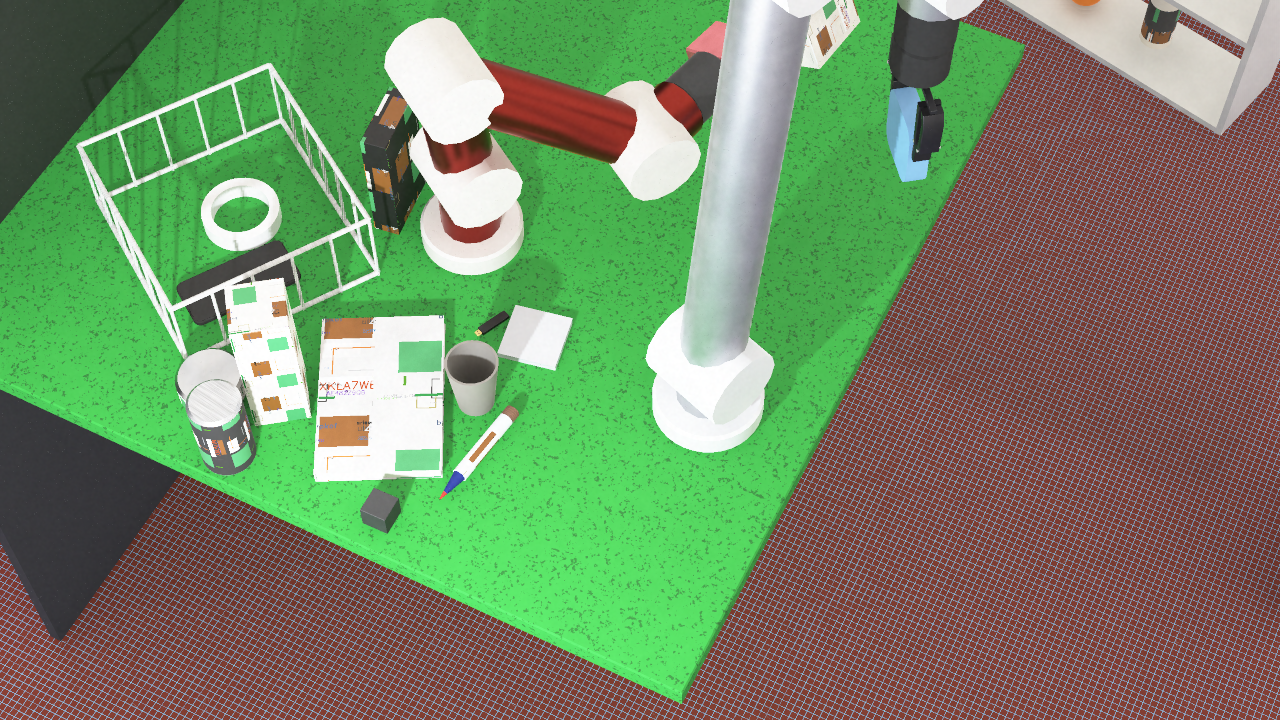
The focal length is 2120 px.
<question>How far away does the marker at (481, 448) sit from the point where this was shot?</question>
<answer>2.57 meters or so.</answer>
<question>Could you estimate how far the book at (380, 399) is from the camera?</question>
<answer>It's about 2.60 meters away.</answer>
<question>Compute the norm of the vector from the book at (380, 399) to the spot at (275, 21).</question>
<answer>Roughly 0.66 meters in a straight line.</answer>
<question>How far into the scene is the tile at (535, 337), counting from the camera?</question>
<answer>I'd say 2.67 meters.</answer>
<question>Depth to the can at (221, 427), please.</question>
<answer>Maybe 2.47 meters.</answer>
